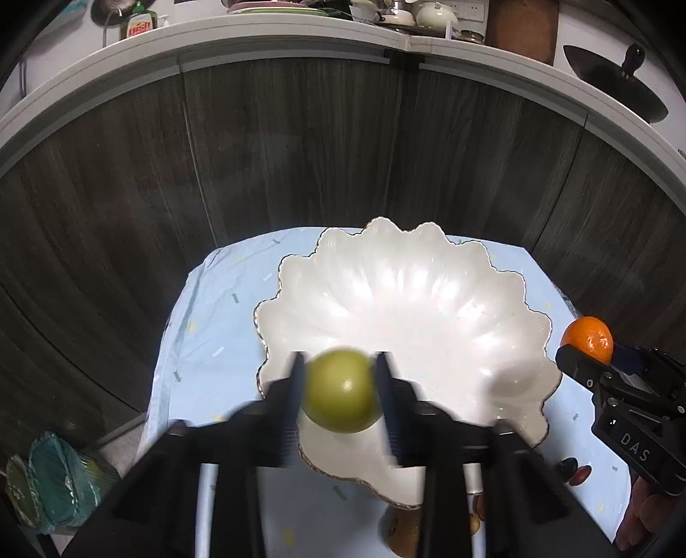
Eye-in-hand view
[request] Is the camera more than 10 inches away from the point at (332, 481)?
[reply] Nope.
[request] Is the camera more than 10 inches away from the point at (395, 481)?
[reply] Nope.
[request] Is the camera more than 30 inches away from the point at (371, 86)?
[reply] Nope.
